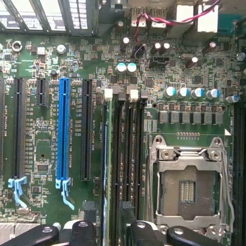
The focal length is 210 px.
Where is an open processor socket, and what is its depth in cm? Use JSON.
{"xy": [188, 184], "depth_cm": 19.6}
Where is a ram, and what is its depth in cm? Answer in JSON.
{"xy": [108, 160], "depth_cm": 18.6}
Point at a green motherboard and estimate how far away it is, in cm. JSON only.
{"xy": [40, 59], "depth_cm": 19.6}
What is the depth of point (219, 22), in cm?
19.2
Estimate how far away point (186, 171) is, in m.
0.195
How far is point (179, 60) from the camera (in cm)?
20.0
